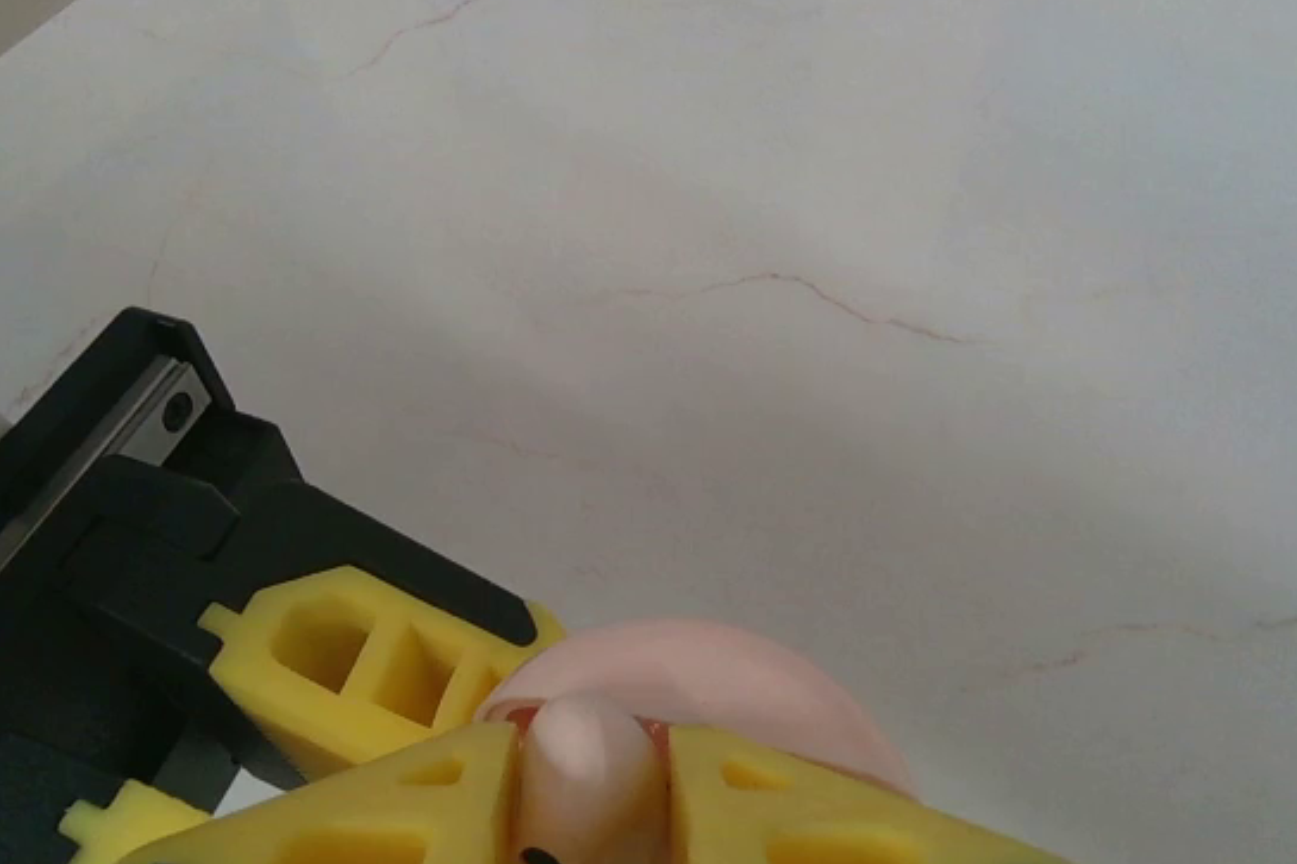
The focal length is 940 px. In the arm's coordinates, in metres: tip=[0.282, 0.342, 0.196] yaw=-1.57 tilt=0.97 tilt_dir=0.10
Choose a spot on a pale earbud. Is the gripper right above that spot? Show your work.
Pale earbud: at (581, 755)
Spot straight below the gripper: (593, 773)
Gap right in the picture ~ 0.001 m
Gap up in the picture ~ -0.001 m
Picture right, in the arm's axes = (cos(yaw), sin(yaw)) = (cos(-1.57), sin(-1.57)) = (0.001, -1.000)
Picture up, in the arm's axes = (-sin(yaw), cos(yaw)) = (1.000, 0.001)
Move = gap right * picture right + gap up * picture up = 0.001 * (0.001, -1.000) + (-0.001) * (1.000, 0.001) = (-0.001, -0.001) m
Target = tip + move = (0.282, 0.342) + (-0.001, -0.001) = (0.281, 0.341) m
Length of the move = sqrt((-0.001)**2 + (-0.001)**2) = 0.001 m
Lined up (within 0.02 m)? 0.001 < 0.02, so yes
